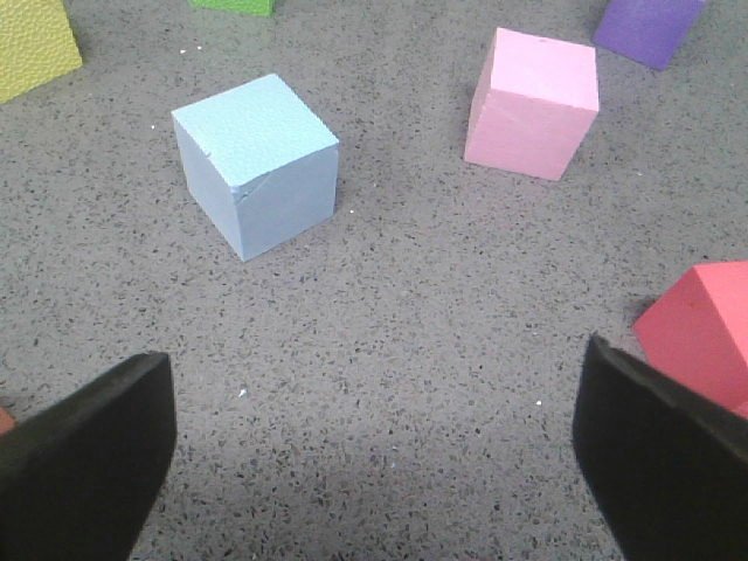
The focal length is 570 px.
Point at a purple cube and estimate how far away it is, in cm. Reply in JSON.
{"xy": [645, 29], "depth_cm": 43.5}
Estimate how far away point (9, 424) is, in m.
0.24
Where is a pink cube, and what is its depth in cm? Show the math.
Pixel: (535, 105)
Edge pixels: (520, 172), (550, 38)
Size in the image = sqrt((550 - 520)**2 + (172 - 38)**2) = 137 px
Actual size ~ 8.2 cm
Depth = focal length * actual size / size in the image = 570 * 8.2 / 137 = 34.1 cm
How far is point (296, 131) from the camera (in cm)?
28.3
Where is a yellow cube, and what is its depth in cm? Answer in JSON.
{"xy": [37, 41], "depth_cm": 34.5}
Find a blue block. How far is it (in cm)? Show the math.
Pixel: (258, 152)
Edge pixels: (225, 92), (299, 231)
Size in the image = sqrt((299 - 225)**2 + (231 - 92)**2) = 157 px
Actual size ~ 8.1 cm
Depth = focal length * actual size / size in the image = 570 * 8.1 / 157 = 29.4 cm
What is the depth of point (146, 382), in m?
0.09
